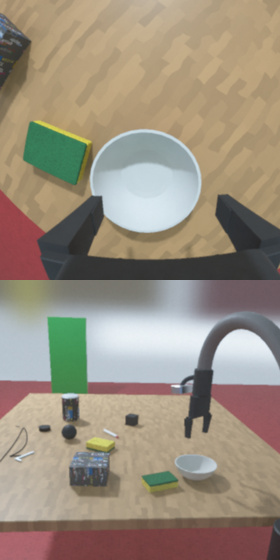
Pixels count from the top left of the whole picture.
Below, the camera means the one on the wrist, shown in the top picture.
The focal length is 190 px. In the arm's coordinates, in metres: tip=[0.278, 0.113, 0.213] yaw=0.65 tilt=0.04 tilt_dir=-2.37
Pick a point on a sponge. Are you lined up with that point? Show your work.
Sponge: at (56, 151)
Going straight down, the gripper lands at: (159, 161)
Error right in the picture ~ -0.126 m
Error up in the picture ~ 0.016 m
Picture right, in the arm's axes = (cos(yaw), sin(yaw)) = (cos(0.65), sin(0.65)) = (0.796, 0.605)
Picture up, in the arm's axes = (-sin(yaw), cos(yaw)) = (-0.605, 0.796)
Move = error right * picture right + error up * picture up = -0.126 * (0.796, 0.605) + 0.016 * (-0.605, 0.796) = (-0.110, -0.063) m
New position = tip + move = (0.278, 0.113) + (-0.110, -0.063) = (0.168, 0.050) m
Length of the move = sqrt((-0.110)**2 + (-0.063)**2) = 0.127 m
Lined up (within 0.02 m)? 0.127 >= 0.02, so no
